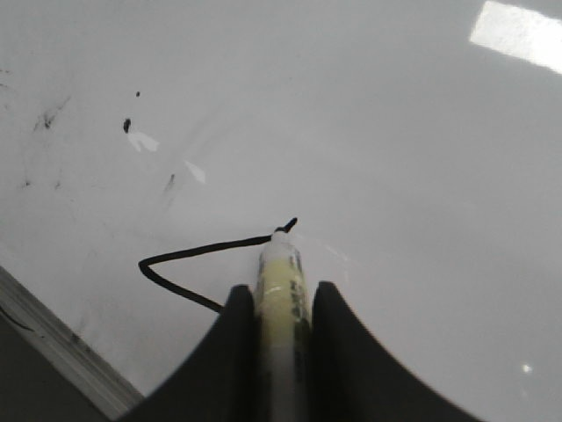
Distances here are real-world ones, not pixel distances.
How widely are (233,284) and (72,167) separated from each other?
0.105 metres

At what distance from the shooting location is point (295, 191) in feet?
0.607

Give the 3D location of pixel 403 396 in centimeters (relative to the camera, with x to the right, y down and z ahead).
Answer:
(1.8, 3.0, 6.6)

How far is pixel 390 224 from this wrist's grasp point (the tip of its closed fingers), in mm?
72

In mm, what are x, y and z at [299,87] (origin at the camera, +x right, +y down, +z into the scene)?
(6, -50, 187)

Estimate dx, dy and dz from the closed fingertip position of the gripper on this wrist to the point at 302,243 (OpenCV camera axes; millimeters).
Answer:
(7, -14, 66)

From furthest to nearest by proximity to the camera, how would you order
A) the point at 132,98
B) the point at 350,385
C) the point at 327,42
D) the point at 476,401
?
the point at 132,98
the point at 327,42
the point at 476,401
the point at 350,385

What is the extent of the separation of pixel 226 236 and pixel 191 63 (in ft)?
0.272

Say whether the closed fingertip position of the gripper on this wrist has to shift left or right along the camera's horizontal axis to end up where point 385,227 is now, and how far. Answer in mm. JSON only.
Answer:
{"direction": "right", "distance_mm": 40}

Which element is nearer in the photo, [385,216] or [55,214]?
[385,216]

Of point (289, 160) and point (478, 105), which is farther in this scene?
point (289, 160)

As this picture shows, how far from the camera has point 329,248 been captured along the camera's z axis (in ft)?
0.588

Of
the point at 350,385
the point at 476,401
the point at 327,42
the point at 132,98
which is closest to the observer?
the point at 350,385

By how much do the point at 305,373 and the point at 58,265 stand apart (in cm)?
18.2

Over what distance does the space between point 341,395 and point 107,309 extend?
0.171 metres

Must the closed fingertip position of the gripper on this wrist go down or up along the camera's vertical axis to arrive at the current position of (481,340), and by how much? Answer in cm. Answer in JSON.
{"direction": "down", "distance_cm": 1.9}

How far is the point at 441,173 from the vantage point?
167 millimetres

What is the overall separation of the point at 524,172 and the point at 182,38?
159 millimetres

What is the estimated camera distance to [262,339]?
92mm

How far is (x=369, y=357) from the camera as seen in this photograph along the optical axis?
79mm

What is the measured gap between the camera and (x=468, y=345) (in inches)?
6.36

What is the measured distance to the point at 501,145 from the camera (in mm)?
161

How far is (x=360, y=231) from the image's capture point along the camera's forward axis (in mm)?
176

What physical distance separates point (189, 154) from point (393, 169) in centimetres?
9.4

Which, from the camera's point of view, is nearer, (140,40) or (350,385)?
(350,385)

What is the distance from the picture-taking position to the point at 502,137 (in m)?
0.161

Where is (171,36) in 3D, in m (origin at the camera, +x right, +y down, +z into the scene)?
(-0.054, -0.079, 0.208)
